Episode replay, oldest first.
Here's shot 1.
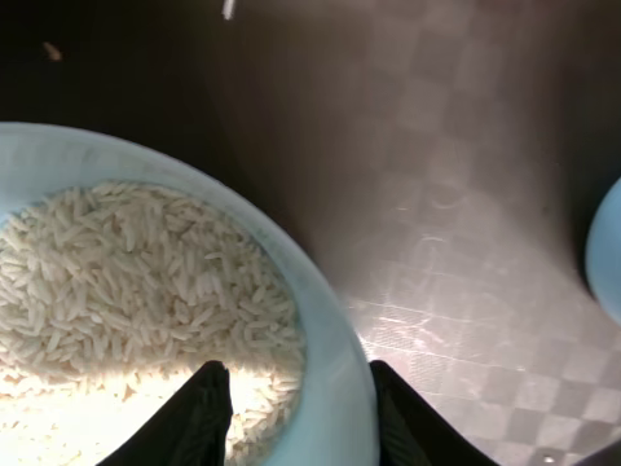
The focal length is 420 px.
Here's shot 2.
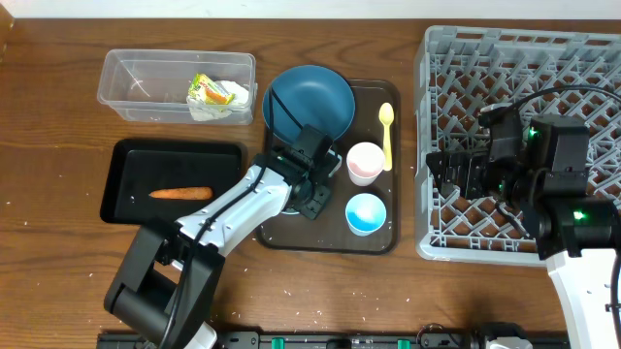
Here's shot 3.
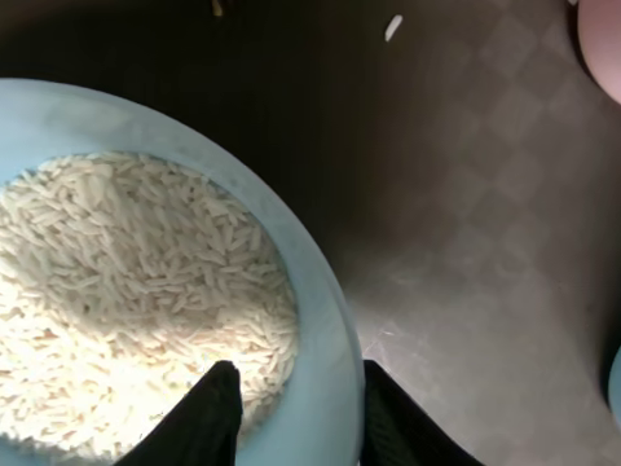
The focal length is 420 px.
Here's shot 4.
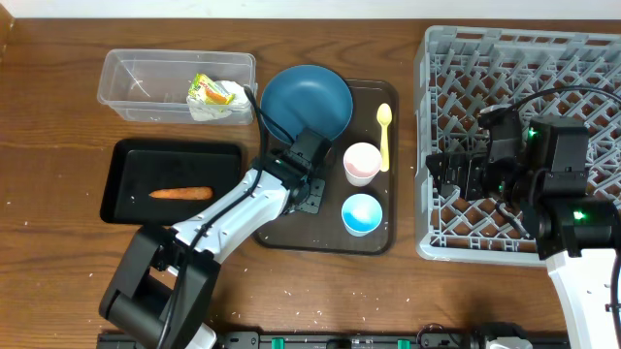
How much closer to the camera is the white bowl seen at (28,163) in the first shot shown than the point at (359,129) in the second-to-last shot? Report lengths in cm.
2.6 cm
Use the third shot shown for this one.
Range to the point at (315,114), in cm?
Approximately 11.3 cm
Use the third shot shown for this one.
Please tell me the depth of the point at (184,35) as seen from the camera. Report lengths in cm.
Approximately 10.7 cm
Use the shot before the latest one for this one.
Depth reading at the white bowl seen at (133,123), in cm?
Approximately 8.7 cm
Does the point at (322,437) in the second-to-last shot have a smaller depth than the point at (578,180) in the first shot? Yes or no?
Yes
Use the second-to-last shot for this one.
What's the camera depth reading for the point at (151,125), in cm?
Approximately 8.6 cm
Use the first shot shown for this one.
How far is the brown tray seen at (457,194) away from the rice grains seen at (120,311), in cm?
Approximately 9.4 cm
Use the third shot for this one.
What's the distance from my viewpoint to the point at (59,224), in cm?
Approximately 10.2 cm
